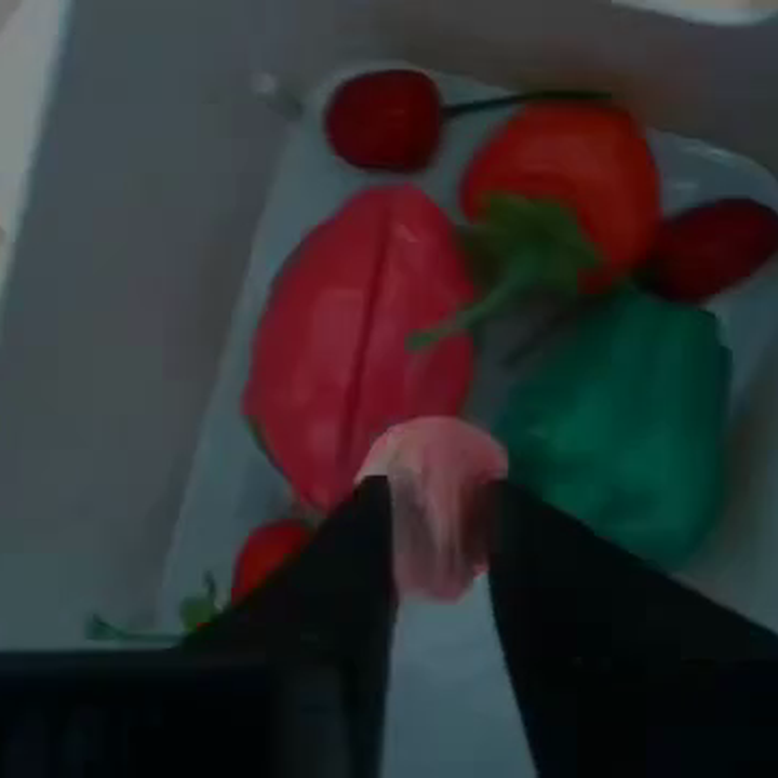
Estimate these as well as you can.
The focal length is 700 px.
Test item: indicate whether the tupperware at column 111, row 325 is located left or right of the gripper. Left.
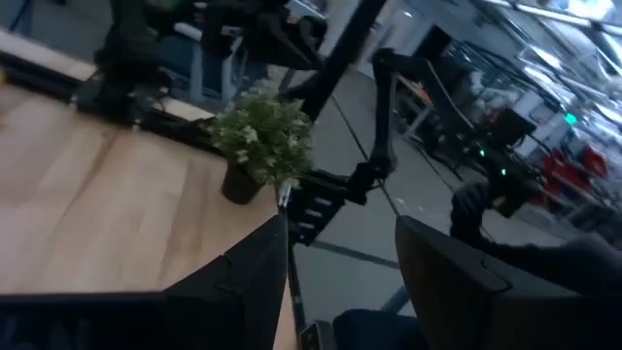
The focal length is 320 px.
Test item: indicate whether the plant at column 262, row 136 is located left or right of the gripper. Left.
